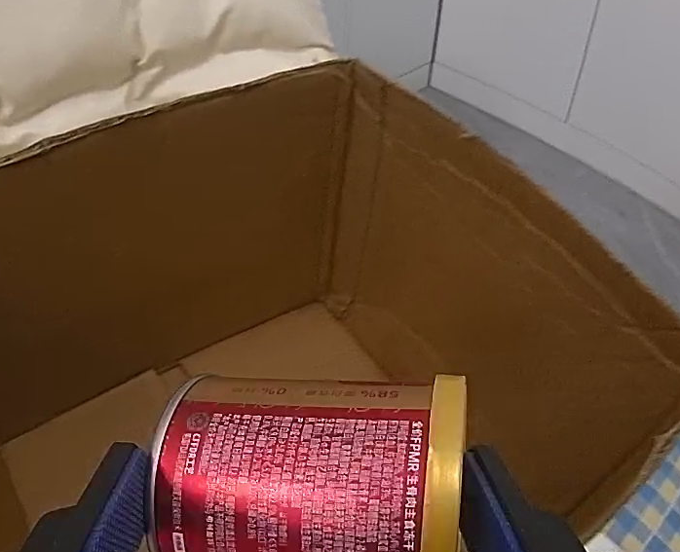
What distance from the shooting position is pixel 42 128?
0.455m

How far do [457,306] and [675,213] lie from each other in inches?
49.17

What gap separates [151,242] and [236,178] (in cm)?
6.4

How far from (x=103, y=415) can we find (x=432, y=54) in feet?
4.855

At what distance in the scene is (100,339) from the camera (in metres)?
0.368

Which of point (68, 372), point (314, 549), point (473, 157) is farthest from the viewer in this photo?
point (68, 372)

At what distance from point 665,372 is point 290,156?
249 mm

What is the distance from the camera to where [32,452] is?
36.7 cm

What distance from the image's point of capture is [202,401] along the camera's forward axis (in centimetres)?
12.0

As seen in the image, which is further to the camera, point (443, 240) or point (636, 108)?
point (636, 108)

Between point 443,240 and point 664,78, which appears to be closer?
point 443,240

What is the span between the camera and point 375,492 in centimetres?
10.0

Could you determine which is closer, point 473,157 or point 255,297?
point 473,157

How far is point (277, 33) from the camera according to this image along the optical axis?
50.7 cm

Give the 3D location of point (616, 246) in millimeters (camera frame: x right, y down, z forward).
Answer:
(619, -70, 1238)

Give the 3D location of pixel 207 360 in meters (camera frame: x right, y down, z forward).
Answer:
(-0.099, 0.064, 0.438)

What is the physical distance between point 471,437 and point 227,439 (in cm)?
31.6

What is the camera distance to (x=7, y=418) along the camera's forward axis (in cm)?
35.5

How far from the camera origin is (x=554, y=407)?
0.316 m

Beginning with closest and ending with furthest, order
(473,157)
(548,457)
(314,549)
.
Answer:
(314,549), (473,157), (548,457)

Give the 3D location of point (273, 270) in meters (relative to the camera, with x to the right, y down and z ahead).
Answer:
(-0.048, -0.004, 0.433)

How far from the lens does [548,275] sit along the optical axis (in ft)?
0.956

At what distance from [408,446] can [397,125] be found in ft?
0.890
